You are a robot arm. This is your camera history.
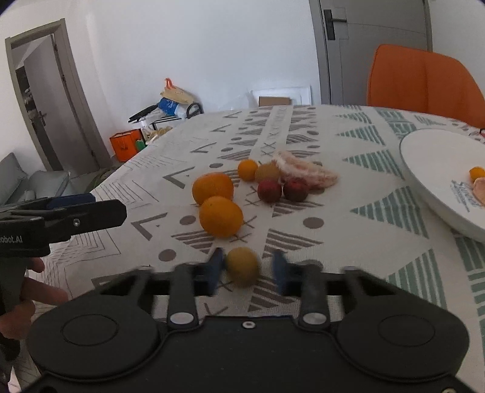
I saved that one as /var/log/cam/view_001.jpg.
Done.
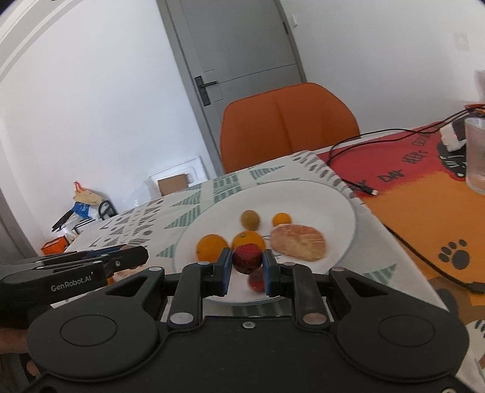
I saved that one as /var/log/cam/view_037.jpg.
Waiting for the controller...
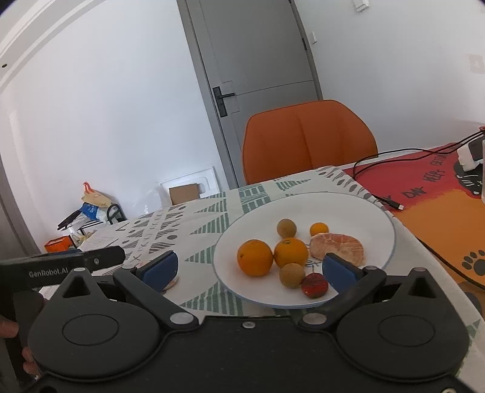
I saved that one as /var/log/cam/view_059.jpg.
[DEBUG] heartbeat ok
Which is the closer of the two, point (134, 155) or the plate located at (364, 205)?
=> plate located at (364, 205)
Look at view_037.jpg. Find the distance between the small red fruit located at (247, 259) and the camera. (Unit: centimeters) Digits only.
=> 12.3
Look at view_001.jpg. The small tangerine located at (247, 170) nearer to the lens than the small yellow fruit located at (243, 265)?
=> no
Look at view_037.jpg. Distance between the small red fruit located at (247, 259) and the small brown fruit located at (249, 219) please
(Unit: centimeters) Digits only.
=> 16.8
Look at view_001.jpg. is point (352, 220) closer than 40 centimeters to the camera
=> yes
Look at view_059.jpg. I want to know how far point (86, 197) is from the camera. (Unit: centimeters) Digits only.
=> 159.8
